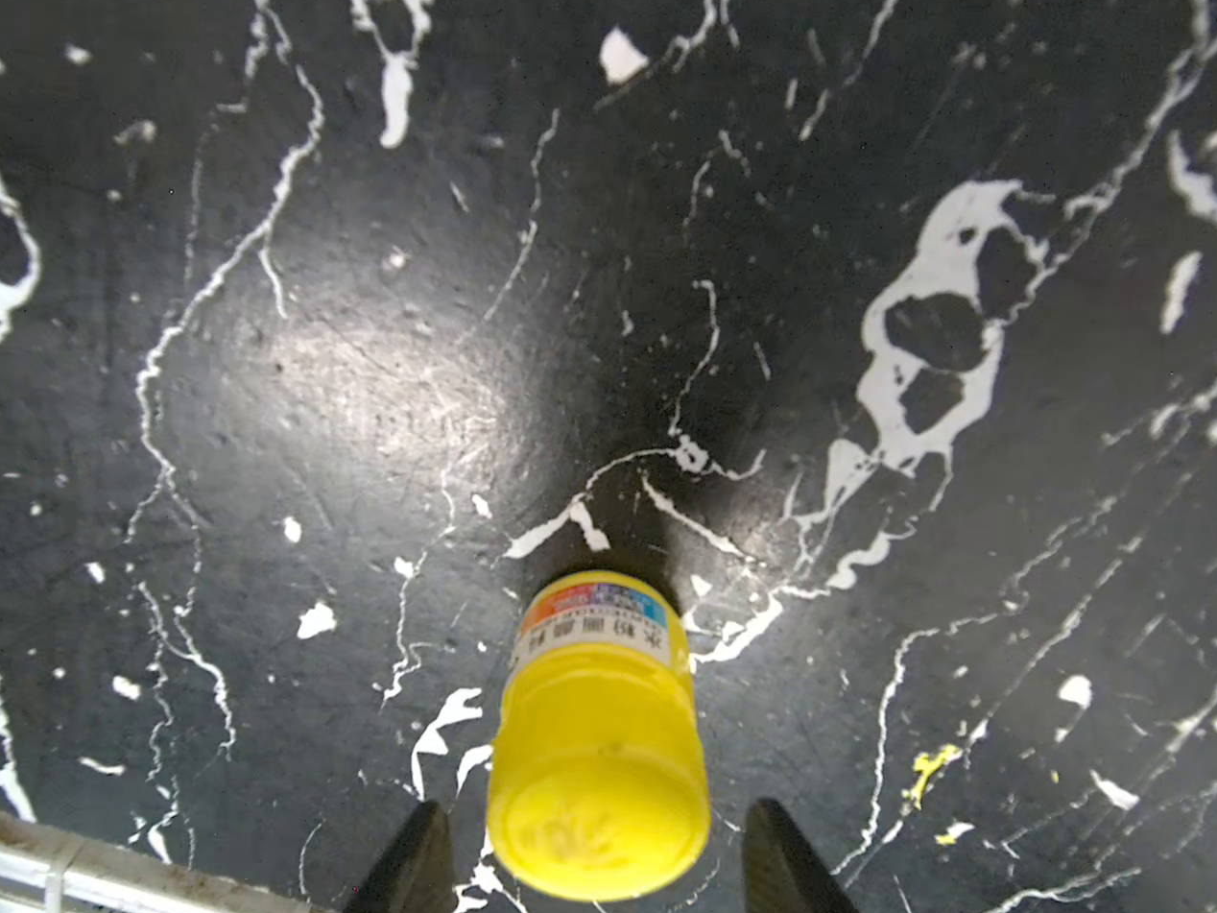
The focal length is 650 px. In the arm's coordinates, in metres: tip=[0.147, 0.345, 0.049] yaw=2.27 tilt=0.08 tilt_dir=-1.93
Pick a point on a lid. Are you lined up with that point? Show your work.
Lid: at (598, 827)
Where the gripper would land: (606, 833)
Offset right in the picture ≈ 0.000 m
Offset up in the picture ≈ 0.006 m
Picture right, in the arm's axes = (cos(yaw), sin(yaw)) = (cos(2.27), sin(2.27)) = (-0.644, 0.765)
Picture up, in the arm's axes = (-sin(yaw), cos(yaw)) = (-0.765, -0.644)
Move = offset right * picture right + offset up * picture up = 0.000 * (-0.644, 0.765) + 0.006 * (-0.765, -0.644) = (-0.005, -0.004) m
New position = tip + move = (0.147, 0.345) + (-0.005, -0.004) = (0.142, 0.341) m
Length of the move = sqrt((-0.005)^2 + (-0.004)^2) = 0.006 m
Lined up (within 0.02 m)? 0.006 < 0.02, so yes
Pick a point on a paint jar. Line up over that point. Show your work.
Paint jar: at (598, 654)
Where the gripper would land: (606, 833)
Offset right in the picture ≈ -0.001 m
Offset up in the picture ≈ 0.019 m
Picture right, in the arm's axes = (cos(yaw), sin(yaw)) = (cos(2.27), sin(2.27)) = (-0.644, 0.765)
Picture up, in the arm's axes = (-sin(yaw), cos(yaw)) = (-0.765, -0.644)
Move = offset right * picture right + offset up * picture up = -0.001 * (-0.644, 0.765) + 0.019 * (-0.765, -0.644) = (-0.014, -0.013) m
New position = tip + move = (0.147, 0.345) + (-0.014, -0.013) = (0.133, 0.332) m
Length of the move = sqrt((-0.014)^2 + (-0.013)^2) = 0.019 m
Lined up before moving (within 0.02 m)? 0.019 < 0.02, so yes
